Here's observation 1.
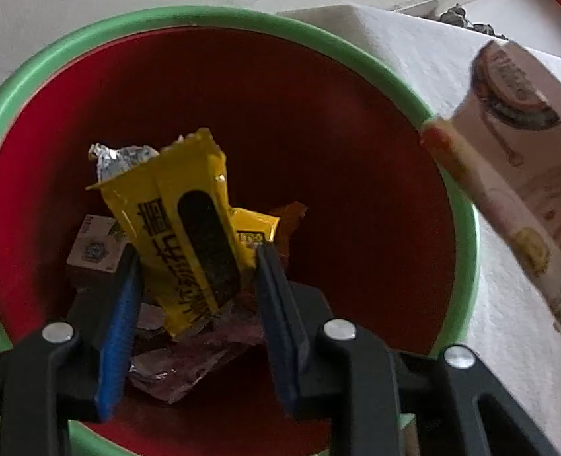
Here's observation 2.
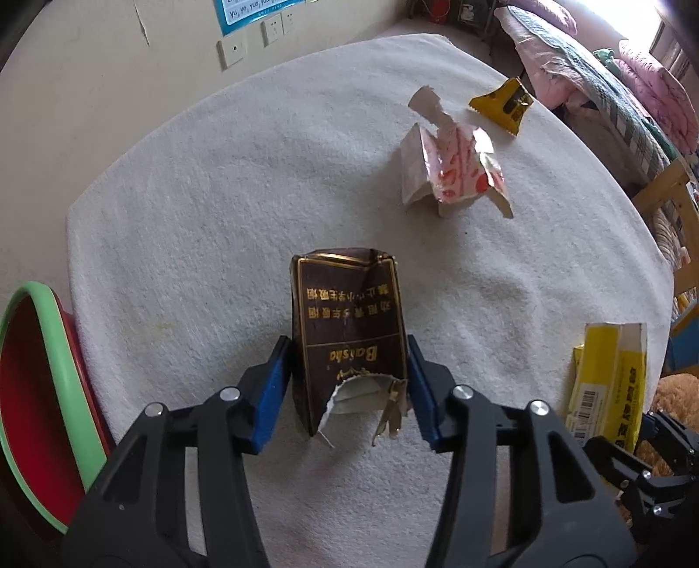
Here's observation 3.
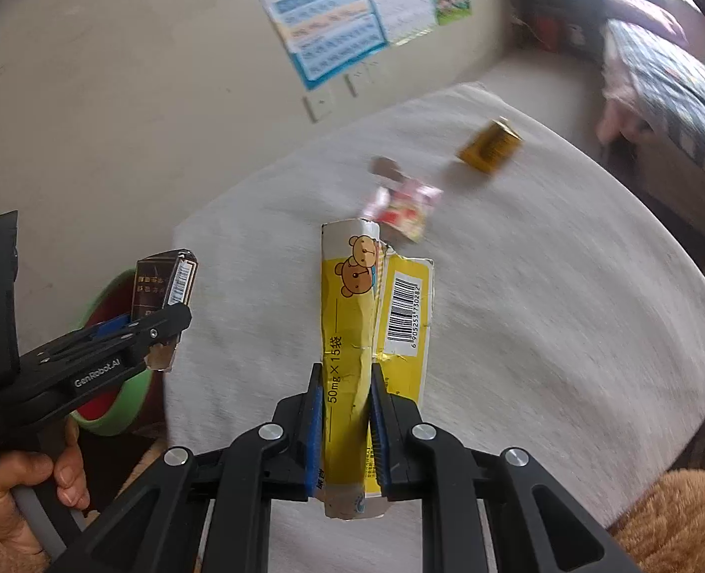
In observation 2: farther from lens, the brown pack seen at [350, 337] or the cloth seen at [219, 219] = the cloth
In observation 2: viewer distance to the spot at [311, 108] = 19.1 cm
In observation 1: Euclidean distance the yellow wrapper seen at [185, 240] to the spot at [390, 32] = 26.4 cm
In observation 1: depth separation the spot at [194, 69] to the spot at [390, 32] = 5.8 cm
